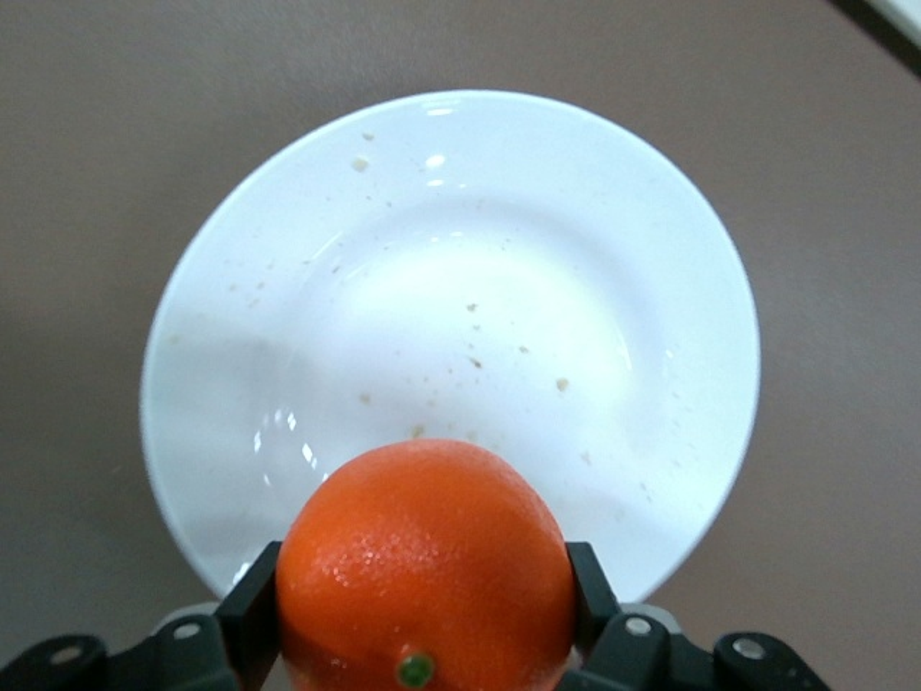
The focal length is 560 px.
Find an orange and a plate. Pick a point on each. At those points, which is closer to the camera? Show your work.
Orange: at (423, 575), depth ~ 11.3 cm
Plate: at (487, 269), depth ~ 21.4 cm
Compare the depths: 11.3 < 21.4
Closer to the camera: orange
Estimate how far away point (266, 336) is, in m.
0.197
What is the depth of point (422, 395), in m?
0.222
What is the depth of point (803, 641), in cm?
30.8
